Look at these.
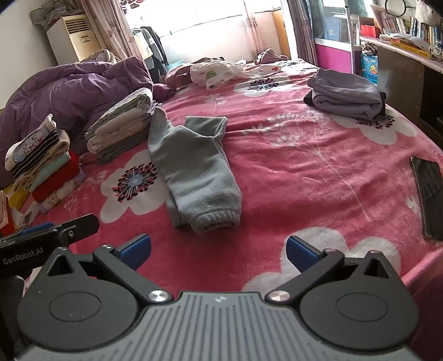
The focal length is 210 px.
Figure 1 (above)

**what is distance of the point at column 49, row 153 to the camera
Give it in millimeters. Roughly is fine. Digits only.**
426

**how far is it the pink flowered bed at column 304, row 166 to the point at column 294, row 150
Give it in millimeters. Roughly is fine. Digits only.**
50

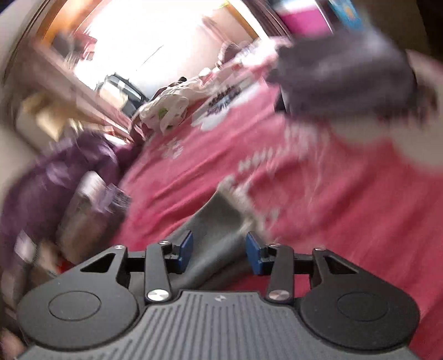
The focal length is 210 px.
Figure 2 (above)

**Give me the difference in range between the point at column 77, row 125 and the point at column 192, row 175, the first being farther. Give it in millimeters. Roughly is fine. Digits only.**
787

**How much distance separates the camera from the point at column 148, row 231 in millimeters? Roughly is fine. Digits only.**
361

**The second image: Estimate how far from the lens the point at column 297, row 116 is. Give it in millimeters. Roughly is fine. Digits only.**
246

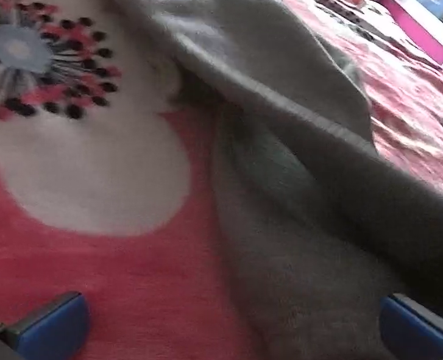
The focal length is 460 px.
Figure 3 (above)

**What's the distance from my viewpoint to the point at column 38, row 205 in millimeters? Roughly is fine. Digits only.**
161

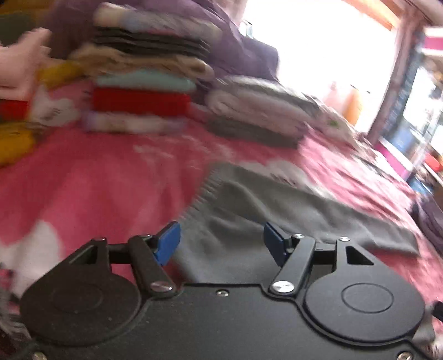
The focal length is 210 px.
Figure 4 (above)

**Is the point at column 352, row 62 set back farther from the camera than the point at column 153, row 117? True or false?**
true

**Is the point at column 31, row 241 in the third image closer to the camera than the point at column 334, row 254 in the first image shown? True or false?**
false

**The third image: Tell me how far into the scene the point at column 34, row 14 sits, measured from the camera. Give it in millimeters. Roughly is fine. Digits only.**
242

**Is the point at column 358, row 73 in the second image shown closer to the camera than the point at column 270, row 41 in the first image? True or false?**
true

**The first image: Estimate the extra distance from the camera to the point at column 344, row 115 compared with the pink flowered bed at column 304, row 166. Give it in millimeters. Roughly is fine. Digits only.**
71

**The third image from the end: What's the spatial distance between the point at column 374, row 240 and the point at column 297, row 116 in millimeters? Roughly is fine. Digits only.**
181

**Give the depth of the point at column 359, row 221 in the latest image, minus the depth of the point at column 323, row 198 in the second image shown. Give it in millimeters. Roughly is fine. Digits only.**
120

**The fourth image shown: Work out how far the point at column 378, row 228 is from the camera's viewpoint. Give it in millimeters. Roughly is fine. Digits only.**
300

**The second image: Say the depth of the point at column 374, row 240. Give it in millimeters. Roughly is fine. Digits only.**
129

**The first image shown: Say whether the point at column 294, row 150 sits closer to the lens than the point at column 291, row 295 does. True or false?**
false

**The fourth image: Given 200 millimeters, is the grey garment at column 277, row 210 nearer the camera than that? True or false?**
false

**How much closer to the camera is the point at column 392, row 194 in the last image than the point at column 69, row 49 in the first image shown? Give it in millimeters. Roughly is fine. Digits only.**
717

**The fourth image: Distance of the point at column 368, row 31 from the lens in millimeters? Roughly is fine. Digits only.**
2038

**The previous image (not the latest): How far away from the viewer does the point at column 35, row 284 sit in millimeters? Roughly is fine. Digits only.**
141

